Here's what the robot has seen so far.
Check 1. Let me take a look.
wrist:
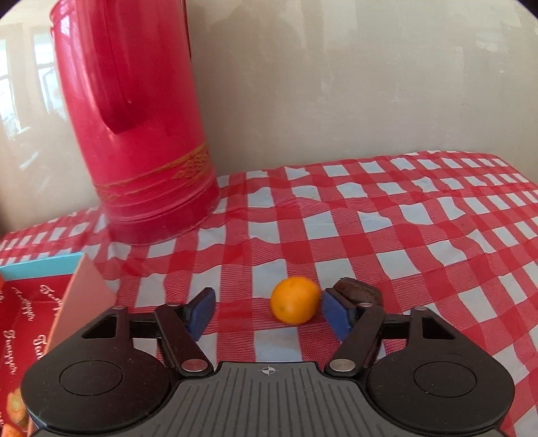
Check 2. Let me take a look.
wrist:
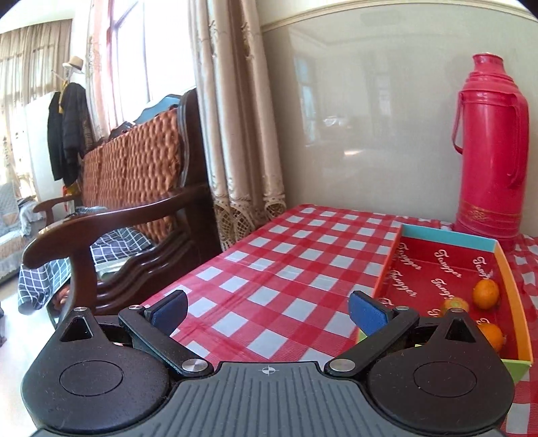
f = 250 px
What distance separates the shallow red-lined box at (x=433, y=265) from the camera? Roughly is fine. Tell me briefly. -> The depth is 32 cm.
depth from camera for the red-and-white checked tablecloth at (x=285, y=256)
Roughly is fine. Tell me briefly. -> Around 41 cm.
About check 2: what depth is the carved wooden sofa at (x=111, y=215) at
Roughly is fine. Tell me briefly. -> The carved wooden sofa at (x=111, y=215) sits about 50 cm away.
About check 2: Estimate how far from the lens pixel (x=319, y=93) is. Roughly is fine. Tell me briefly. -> I'd estimate 56 cm.
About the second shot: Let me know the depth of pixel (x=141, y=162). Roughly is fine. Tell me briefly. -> It's 89 cm away.
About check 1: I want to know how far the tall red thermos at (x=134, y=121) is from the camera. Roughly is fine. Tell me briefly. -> Roughly 18 cm.
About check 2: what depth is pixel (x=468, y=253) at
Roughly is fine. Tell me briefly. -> Somewhere near 29 cm.
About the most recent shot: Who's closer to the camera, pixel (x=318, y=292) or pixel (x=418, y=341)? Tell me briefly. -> The nearer one is pixel (x=418, y=341).
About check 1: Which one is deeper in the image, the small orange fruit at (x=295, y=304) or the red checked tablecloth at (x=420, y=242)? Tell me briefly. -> The red checked tablecloth sits farther back.
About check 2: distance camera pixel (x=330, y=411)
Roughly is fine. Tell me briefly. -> The depth is 4 cm.
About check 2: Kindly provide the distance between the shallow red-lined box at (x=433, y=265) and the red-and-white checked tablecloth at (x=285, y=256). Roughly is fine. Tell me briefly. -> ~24 cm
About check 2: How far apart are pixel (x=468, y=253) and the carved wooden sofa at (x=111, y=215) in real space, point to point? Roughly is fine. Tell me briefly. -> Just about 70 cm.
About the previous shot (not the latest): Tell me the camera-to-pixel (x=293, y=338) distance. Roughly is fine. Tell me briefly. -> 15 cm, roughly.
